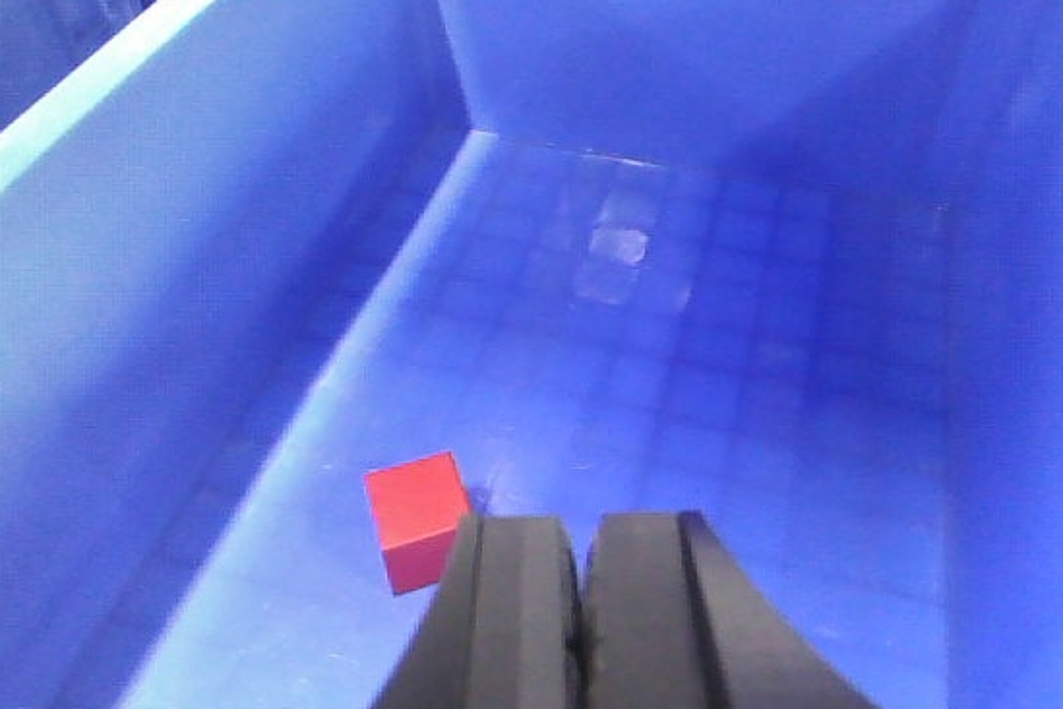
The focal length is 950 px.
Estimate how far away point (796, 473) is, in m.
0.421
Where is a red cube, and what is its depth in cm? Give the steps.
Location: (419, 500)
Edges: (379, 533), (469, 510)
Span in pixels = √((469 − 379)² + (533 − 510)²) = 93 px
Physical span ≈ 3.3 cm
Depth = focal length × physical span ÷ span in pixels = 950 × 3.3 ÷ 93 = 33.7 cm
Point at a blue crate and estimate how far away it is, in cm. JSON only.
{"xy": [759, 210], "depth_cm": 55.2}
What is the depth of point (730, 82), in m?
0.535
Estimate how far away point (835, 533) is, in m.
0.399
